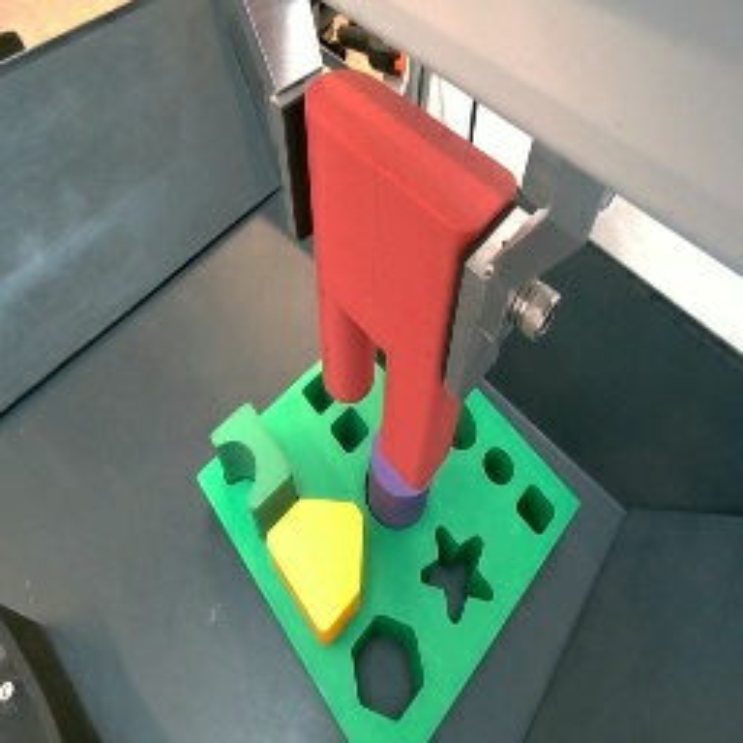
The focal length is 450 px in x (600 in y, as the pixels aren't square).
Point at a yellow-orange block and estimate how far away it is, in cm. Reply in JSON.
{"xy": [314, 547], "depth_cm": 30.4}
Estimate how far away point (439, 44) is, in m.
0.081
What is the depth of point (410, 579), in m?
0.347
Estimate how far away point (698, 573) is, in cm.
34.8
